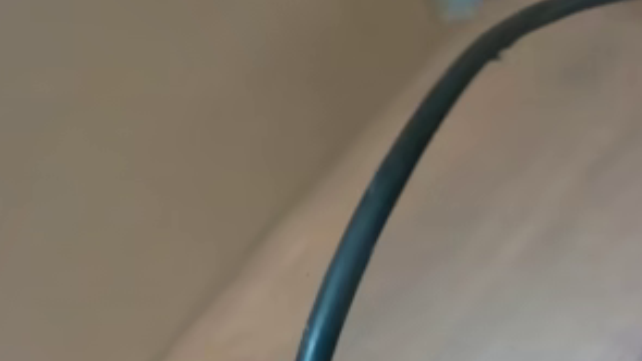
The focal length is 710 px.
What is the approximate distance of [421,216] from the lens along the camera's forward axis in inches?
20.67

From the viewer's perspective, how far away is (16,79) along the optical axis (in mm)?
393

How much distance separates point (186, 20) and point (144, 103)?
5.9cm

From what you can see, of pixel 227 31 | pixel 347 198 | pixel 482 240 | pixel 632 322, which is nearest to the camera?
pixel 632 322

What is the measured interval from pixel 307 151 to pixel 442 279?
14.5 cm

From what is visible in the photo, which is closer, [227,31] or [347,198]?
[227,31]

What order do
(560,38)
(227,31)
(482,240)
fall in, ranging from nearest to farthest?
(227,31), (482,240), (560,38)

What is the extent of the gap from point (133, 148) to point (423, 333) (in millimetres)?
232

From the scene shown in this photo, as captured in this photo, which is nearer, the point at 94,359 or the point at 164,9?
the point at 164,9

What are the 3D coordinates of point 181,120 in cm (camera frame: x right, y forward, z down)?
(-9.4, 47.3, -4.0)

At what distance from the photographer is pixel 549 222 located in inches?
18.63

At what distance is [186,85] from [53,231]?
0.425ft

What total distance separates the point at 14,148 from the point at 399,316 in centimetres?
27.7

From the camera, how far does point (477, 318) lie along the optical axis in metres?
0.471

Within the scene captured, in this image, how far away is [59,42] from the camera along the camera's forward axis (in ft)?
1.300

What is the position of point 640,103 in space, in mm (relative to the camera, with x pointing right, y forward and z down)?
(213, 475, -52)

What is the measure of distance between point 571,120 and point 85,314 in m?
0.373

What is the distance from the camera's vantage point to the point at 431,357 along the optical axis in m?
0.477

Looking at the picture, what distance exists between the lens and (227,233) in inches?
21.76

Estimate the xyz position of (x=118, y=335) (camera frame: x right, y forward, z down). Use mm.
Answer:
(-156, 541, 120)

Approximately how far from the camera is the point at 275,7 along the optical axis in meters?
0.471

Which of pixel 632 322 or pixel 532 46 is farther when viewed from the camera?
pixel 532 46

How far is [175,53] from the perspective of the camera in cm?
44.4
